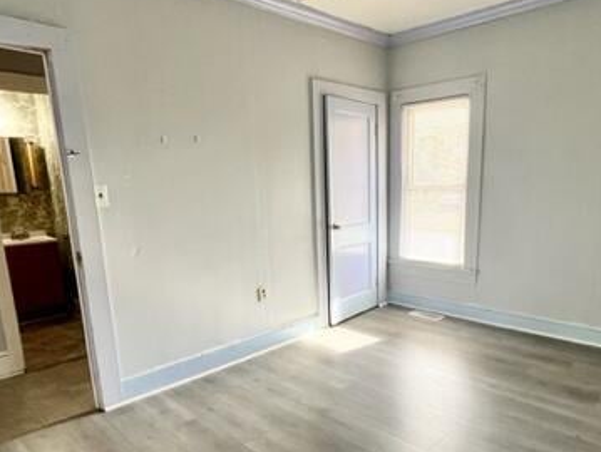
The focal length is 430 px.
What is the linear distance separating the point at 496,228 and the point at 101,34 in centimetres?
316

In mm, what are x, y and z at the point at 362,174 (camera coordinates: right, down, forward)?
(633, -475, 4139)

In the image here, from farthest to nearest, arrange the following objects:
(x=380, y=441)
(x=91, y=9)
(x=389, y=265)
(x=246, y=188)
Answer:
(x=389, y=265) → (x=246, y=188) → (x=91, y=9) → (x=380, y=441)

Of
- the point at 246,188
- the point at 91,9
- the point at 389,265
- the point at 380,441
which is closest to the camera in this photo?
the point at 380,441

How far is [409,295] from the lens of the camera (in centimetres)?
436

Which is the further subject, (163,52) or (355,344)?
(355,344)

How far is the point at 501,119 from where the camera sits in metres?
3.50

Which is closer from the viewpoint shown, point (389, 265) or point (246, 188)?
point (246, 188)

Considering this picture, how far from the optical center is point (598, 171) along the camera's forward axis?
9.68ft

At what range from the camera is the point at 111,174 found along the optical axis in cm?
276

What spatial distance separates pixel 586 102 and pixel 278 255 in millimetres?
2644

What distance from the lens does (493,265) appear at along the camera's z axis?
3626 millimetres

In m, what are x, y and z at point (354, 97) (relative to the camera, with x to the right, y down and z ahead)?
(0.53, -1.15, 4.02)

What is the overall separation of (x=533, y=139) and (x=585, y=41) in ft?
2.45

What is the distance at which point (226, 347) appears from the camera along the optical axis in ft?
10.8

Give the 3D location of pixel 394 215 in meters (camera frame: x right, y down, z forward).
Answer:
(1.02, -0.10, 4.44)

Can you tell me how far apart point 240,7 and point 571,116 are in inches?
101

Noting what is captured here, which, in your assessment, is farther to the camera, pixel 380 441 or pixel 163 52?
pixel 163 52

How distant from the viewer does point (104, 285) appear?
2716mm

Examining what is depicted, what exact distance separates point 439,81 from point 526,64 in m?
0.80

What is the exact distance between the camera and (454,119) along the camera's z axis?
393 cm

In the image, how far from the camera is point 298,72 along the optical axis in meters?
3.64

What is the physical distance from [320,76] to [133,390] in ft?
9.25
